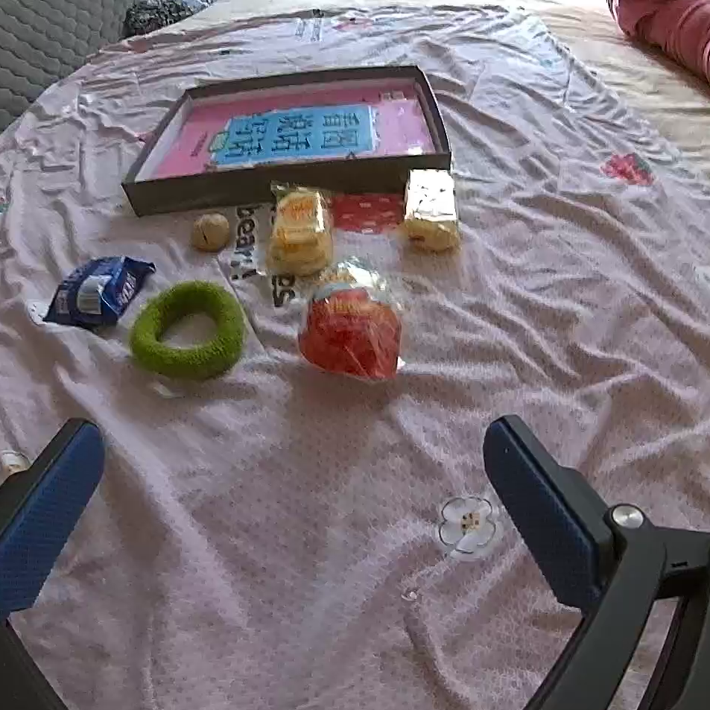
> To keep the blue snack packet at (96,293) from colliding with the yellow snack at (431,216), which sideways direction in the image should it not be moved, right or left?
right
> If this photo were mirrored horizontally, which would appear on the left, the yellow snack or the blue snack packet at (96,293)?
the yellow snack
